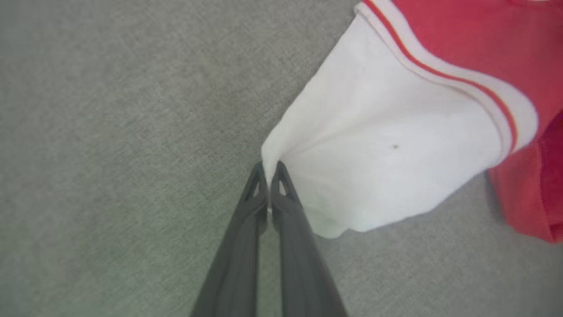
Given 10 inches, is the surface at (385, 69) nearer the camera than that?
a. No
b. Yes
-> b
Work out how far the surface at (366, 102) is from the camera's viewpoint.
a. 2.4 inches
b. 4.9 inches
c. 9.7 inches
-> b
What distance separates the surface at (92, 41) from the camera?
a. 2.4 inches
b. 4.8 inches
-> b
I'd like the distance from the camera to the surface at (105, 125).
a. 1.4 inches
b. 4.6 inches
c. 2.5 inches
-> b
